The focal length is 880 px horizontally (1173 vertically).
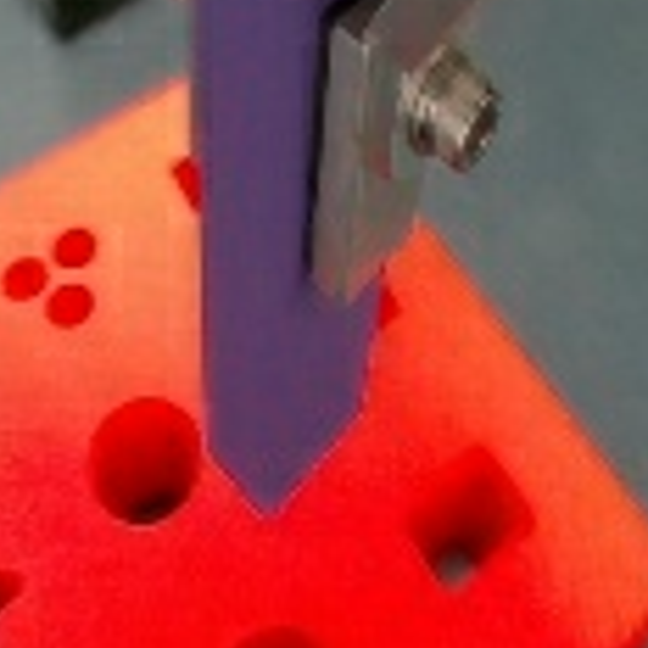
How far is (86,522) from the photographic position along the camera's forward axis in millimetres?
264

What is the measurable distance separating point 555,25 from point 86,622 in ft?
1.107

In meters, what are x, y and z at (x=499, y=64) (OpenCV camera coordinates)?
(0.086, -0.097, 0.448)

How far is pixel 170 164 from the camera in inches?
13.25

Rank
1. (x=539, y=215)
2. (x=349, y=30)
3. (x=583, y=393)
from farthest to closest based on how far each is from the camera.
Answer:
(x=539, y=215) → (x=583, y=393) → (x=349, y=30)

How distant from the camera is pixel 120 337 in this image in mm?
298

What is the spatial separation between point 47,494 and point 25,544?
14mm

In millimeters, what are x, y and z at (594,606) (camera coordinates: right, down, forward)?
(79, 62, 262)

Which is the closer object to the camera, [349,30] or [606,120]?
[349,30]

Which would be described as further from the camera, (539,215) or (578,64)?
(578,64)

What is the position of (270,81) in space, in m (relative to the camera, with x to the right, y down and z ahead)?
(-0.008, -0.025, 0.123)

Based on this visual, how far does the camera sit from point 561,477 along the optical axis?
0.923ft

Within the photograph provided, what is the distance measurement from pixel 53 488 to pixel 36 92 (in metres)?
0.209

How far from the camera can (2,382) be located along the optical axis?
11.27 inches

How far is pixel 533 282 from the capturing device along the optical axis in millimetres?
384

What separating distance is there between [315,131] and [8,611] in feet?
0.575

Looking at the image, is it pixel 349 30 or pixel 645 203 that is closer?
pixel 349 30

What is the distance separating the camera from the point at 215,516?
26.8 centimetres

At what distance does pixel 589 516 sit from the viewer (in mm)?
276

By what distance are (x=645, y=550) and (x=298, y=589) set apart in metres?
0.105

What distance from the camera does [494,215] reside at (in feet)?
1.314

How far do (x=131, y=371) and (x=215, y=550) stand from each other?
0.058 m

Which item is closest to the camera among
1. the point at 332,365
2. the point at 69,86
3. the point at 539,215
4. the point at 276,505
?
the point at 332,365
